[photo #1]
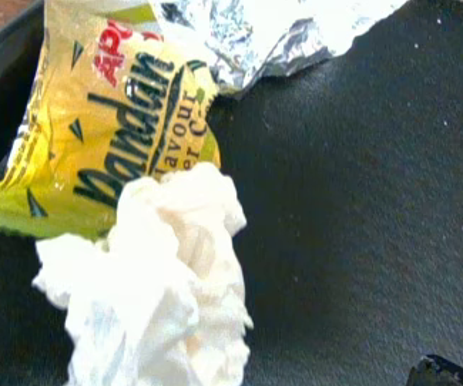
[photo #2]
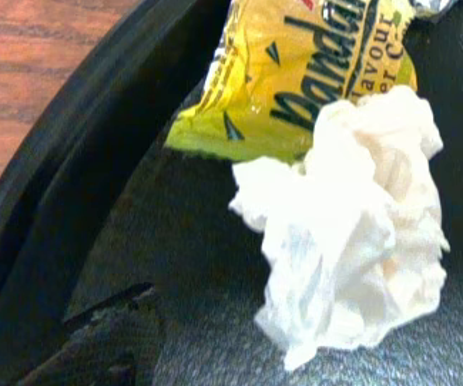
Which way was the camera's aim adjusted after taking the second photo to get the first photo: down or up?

up

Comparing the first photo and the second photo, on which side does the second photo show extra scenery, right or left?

left

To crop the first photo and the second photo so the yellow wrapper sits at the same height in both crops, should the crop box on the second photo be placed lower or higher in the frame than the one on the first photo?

higher

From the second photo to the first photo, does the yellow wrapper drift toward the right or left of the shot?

left

